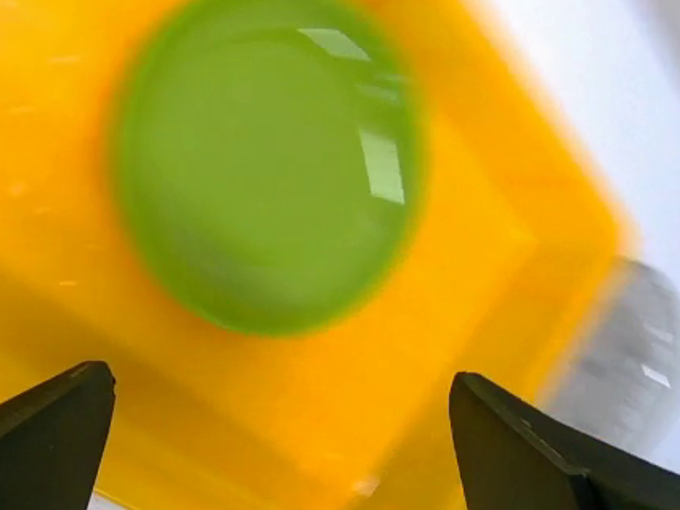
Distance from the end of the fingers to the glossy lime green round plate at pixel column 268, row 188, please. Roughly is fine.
16 cm
